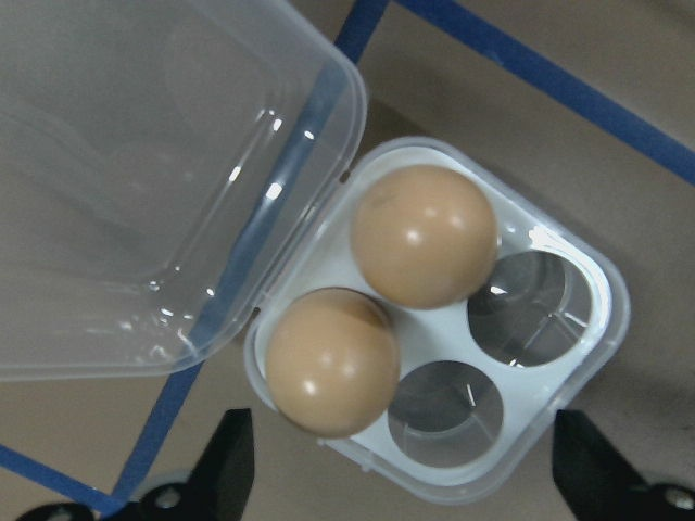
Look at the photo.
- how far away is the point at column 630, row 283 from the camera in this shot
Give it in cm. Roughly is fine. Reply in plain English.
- Approximately 20cm.
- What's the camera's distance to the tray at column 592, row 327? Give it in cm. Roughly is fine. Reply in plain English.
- Looks like 17cm.
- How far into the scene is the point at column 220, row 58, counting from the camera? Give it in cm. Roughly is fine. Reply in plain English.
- That's 17cm.
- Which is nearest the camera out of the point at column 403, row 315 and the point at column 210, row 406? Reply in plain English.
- The point at column 403, row 315 is closer to the camera.
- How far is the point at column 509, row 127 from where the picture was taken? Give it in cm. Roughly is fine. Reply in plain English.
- Its depth is about 18cm.
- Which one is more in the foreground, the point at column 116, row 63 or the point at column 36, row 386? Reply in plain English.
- The point at column 116, row 63 sits closer.
